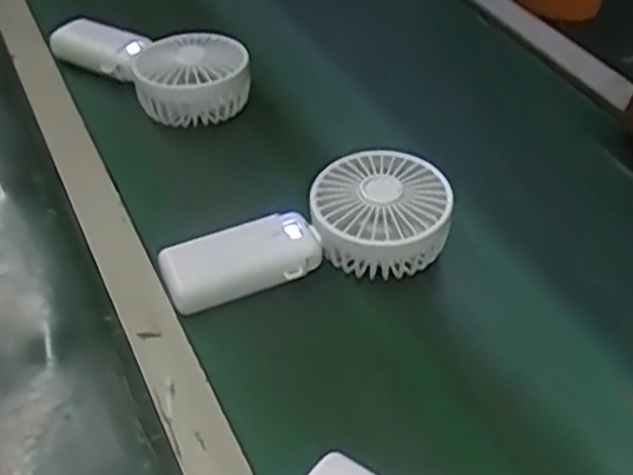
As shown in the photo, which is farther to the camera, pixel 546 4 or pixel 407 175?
pixel 546 4

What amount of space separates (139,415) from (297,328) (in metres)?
0.139

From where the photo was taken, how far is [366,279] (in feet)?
1.650

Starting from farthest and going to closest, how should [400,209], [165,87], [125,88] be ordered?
1. [125,88]
2. [165,87]
3. [400,209]

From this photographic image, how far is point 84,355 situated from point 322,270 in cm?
15.3

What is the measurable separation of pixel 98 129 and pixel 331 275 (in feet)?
1.220

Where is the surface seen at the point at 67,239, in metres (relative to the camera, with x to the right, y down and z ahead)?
(-0.143, 0.001, 0.450)

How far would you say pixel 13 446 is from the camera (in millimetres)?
379

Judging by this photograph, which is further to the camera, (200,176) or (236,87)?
(200,176)

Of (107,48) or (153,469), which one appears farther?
(107,48)

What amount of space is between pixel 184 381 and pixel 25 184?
0.190m

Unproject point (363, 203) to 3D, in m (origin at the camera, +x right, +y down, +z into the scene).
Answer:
(0.029, -0.021, 0.488)

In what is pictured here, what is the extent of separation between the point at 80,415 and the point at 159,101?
27.5 centimetres

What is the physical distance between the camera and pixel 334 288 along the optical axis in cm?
50.3

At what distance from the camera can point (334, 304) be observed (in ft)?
1.671

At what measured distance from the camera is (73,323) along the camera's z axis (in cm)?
43.2

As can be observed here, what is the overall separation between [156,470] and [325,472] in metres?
0.082

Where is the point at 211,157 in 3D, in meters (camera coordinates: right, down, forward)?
(-0.099, -0.076, 0.741)

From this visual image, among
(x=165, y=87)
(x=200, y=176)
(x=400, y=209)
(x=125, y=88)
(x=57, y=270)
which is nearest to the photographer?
(x=57, y=270)

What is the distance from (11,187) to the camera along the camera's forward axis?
50.9 cm

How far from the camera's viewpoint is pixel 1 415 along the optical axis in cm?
39.1

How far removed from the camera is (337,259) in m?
0.496

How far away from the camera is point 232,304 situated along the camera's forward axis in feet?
1.572
